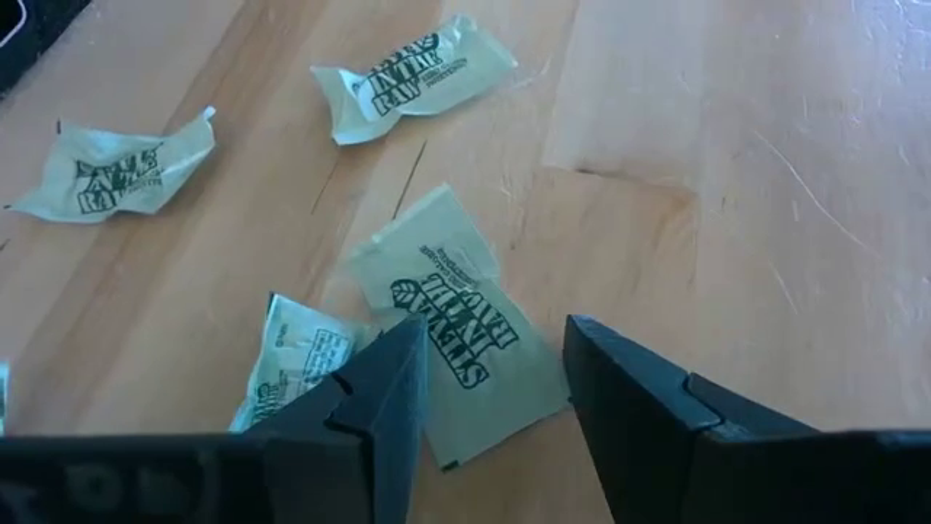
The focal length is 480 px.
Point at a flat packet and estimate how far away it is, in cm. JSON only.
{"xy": [435, 284], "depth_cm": 11.4}
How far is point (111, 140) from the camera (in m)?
0.140
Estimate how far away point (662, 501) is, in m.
0.066
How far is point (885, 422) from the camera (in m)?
0.098
